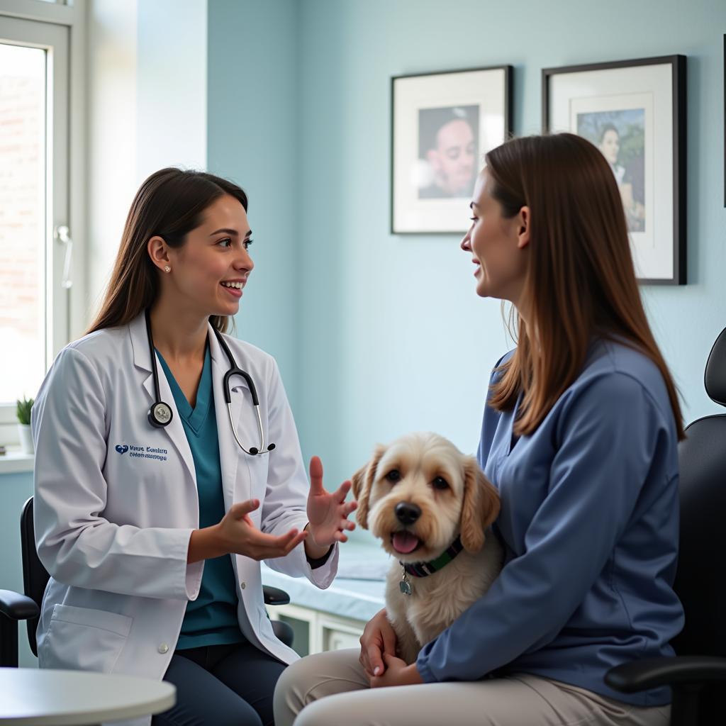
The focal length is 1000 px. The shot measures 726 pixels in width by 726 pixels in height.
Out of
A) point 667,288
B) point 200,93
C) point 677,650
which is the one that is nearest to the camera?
point 677,650

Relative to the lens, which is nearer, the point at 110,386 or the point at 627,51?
the point at 110,386

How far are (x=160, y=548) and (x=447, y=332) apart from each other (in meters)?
1.59

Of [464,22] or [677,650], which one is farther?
[464,22]

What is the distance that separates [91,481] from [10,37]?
6.96 feet

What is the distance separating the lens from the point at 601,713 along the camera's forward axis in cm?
142

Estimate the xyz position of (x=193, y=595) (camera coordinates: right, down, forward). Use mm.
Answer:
(-293, 402, 1725)

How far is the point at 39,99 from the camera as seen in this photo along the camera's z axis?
11.4ft

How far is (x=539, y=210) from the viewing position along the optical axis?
60.7 inches

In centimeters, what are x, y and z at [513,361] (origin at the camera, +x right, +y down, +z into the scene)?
(26, 0, 174)

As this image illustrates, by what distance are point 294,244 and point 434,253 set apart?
0.59 meters

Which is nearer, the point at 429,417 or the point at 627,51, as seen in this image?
the point at 627,51

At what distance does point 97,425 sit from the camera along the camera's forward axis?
1780 millimetres

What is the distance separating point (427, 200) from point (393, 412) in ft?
2.28

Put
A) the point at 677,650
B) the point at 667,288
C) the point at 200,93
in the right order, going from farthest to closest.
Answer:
the point at 200,93 → the point at 667,288 → the point at 677,650

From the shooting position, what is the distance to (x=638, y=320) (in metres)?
1.54

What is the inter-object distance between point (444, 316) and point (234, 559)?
1444 millimetres

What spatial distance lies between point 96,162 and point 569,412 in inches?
98.5

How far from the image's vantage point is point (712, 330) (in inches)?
99.9

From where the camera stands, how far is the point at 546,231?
1535mm

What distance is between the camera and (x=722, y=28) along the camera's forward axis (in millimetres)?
2479

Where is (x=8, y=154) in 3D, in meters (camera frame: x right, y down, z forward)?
(-1.21, -0.71, 3.42)

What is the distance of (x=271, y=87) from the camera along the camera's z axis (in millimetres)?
3361
